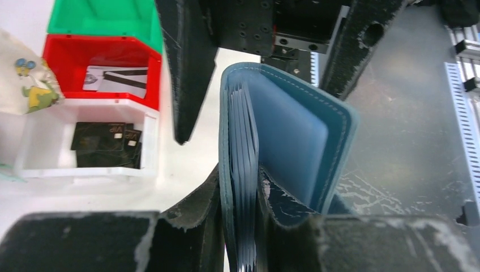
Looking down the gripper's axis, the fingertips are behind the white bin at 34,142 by 144mm.
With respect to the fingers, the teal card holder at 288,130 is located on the right.
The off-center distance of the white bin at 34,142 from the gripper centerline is 308mm left.
